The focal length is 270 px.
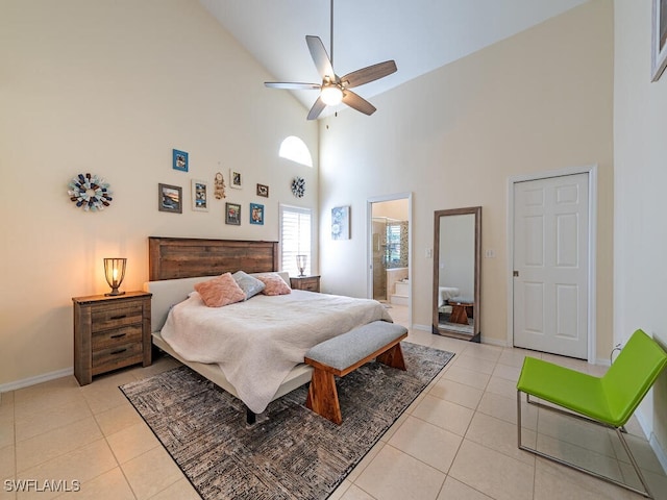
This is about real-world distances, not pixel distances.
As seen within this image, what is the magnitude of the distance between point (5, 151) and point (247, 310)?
255 cm

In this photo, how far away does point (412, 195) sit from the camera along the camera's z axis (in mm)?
4246

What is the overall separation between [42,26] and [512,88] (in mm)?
5110

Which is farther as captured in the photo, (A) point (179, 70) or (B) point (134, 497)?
(A) point (179, 70)

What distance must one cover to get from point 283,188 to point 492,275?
363 centimetres

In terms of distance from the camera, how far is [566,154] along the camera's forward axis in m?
3.05

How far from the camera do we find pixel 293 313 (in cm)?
270

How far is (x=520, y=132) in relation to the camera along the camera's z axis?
3.32 meters

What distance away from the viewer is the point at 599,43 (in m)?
2.85

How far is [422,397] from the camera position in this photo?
229 centimetres

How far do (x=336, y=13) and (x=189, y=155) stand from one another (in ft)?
8.59

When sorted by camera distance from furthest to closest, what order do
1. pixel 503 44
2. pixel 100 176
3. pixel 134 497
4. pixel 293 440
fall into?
1. pixel 503 44
2. pixel 100 176
3. pixel 293 440
4. pixel 134 497

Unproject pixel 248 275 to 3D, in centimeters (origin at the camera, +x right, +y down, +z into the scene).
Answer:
(-120, 36, 377)

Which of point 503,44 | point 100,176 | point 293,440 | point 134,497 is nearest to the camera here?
point 134,497

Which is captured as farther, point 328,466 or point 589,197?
point 589,197

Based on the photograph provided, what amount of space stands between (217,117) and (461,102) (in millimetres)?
3510

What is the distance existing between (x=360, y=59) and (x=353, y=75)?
176cm

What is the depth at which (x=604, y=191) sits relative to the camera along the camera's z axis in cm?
285

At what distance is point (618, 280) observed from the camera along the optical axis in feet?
8.74

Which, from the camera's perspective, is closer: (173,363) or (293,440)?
(293,440)

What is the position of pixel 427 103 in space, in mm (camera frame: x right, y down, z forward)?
(1434, -2227, 4043)

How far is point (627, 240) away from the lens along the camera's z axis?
2293 mm

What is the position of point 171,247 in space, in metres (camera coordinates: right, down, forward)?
(-2.06, -0.03, 3.38)
